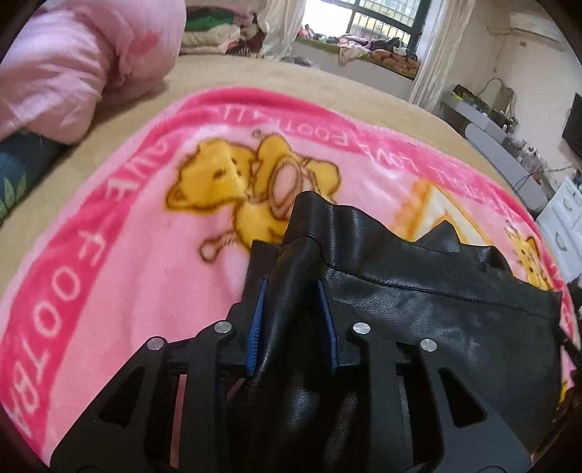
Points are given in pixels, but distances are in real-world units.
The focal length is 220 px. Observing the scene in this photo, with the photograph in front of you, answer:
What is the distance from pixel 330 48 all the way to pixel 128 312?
2729mm

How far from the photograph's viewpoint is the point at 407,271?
0.528 ft

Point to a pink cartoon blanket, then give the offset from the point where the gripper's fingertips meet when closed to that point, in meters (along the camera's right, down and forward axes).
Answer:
(127, 226), offset (-0.149, -0.040, 0.035)

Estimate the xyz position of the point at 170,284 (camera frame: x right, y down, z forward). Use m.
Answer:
(-0.087, 0.038, 0.142)

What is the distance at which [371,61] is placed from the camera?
6.032 ft

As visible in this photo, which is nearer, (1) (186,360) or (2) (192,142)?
(1) (186,360)

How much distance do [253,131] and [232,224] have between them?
194 millimetres

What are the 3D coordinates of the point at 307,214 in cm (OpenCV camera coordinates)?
(1.1, -1.1, 14.7)

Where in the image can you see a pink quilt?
(66,62)

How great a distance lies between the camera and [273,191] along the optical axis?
228mm

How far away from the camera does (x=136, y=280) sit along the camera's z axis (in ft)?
0.45

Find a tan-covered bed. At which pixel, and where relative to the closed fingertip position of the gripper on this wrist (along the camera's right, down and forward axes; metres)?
[226,73], offset (-0.254, -0.658, 0.563)

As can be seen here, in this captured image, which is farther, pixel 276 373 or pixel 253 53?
pixel 253 53

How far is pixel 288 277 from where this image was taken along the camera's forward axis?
113mm

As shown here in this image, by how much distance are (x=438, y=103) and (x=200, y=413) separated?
3.09 metres

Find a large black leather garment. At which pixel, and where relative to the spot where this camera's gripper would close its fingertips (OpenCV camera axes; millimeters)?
[418,309], offset (99, 25, 14)

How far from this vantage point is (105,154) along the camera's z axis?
249 millimetres

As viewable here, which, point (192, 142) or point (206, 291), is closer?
point (206, 291)

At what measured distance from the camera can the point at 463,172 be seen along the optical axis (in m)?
0.43

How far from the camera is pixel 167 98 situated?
430 mm

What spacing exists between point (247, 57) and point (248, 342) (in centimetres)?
159.0
